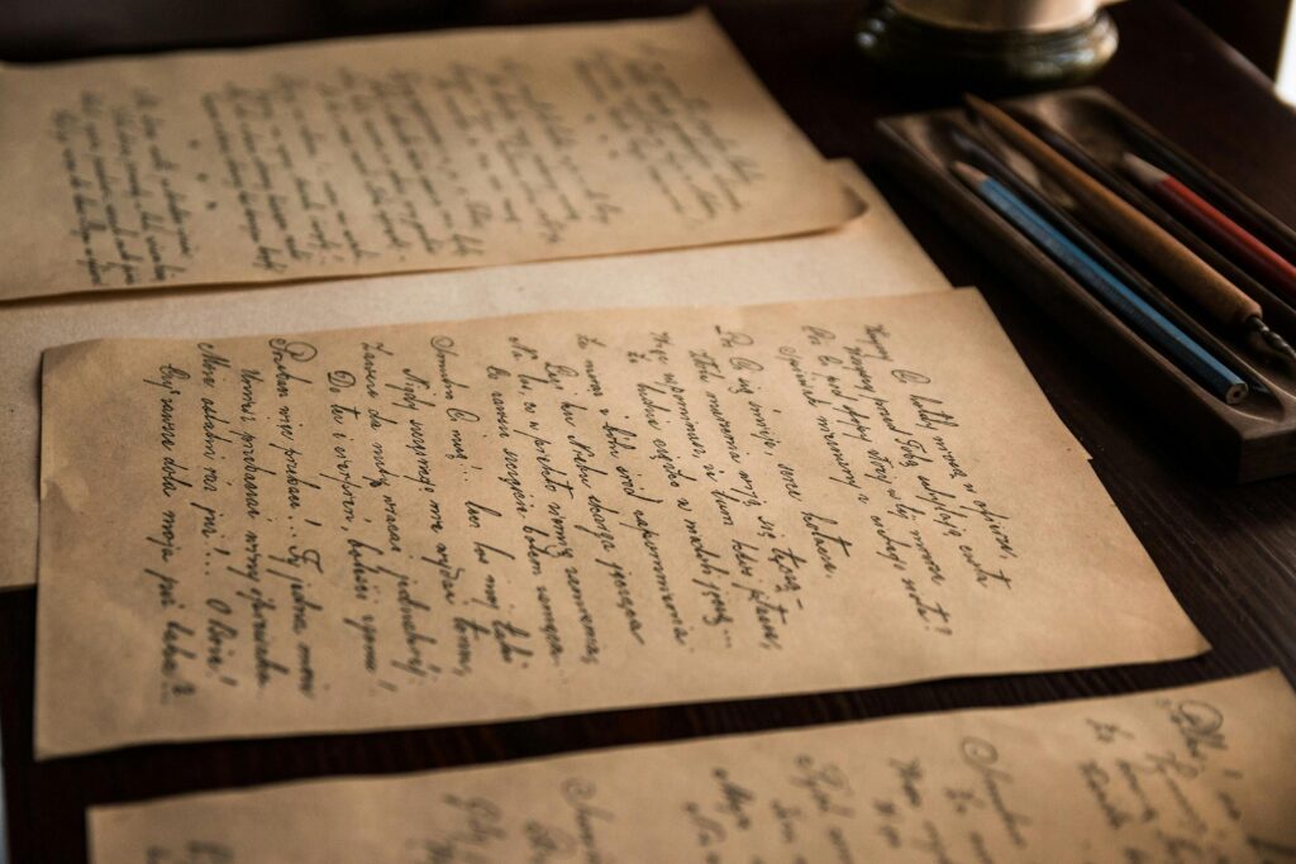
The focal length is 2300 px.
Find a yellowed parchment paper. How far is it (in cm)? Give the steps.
Position in the image: (562, 516)
Endpoints: (46, 543), (1108, 497)
Size in the image = √((1108 - 46)² + (543 - 497)²) = 1063 px
Real size ≈ 27.5 cm
Distance from the camera = focal length × real size / size in the image = 2300 × 27.5 / 1063 = 59.5 cm
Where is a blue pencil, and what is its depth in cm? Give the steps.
Position in the image: (1109, 289)
Endpoints: (956, 162), (1243, 397)
Size in the image = √((1243 - 956)² + (397 - 162)²) = 371 px
Real size ≈ 10.7 cm
Distance from the camera = focal length × real size / size in the image = 2300 × 10.7 / 371 = 66.3 cm
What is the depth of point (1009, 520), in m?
0.600
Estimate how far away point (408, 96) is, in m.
0.821
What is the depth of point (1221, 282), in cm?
64.8
